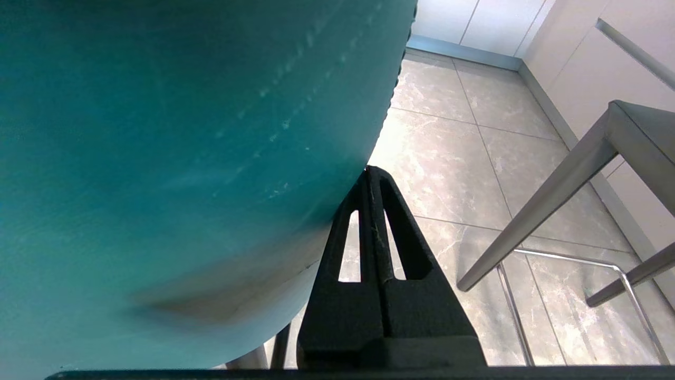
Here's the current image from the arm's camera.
**Camera-to-surface at (x=562, y=188) range?**
~0.65 m

**Camera-to-surface at (x=503, y=170) range?**
~1.35 m

**If you measured from the camera, would the surface at (x=496, y=129) or the surface at (x=439, y=169) be closer?**
the surface at (x=439, y=169)

**By how much does the camera's distance to the surface at (x=403, y=91) exceed its distance to the surface at (x=415, y=136)?**
~0.24 m

**How much distance separates the camera from the surface at (x=440, y=180)?**
~1.24 m

**What's the spatial distance between the surface at (x=415, y=136) and the surface at (x=439, y=169)?**
~0.19 m

**Estimate the real-world distance between the surface at (x=403, y=91) and the surface at (x=503, y=170).**
~0.59 m

